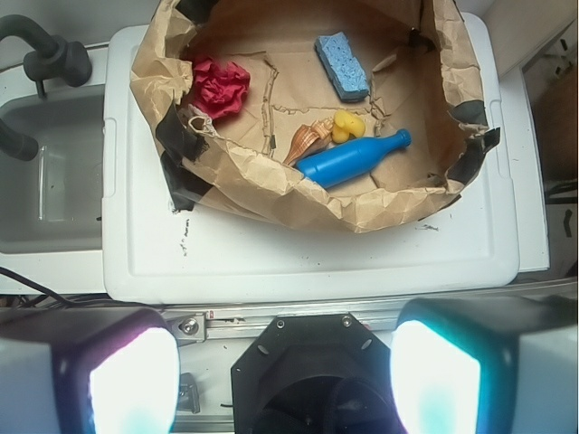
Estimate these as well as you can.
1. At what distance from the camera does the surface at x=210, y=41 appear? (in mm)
Roughly 291 millimetres from the viewpoint.
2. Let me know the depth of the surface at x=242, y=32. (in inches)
Maybe 11.5 inches.
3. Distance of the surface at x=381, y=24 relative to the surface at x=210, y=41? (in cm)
Approximately 17.4 centimetres.
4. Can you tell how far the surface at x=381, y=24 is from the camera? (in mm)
290 millimetres.
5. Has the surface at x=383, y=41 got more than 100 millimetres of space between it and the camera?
yes
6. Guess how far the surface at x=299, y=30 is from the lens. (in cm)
Maybe 29.5 centimetres.
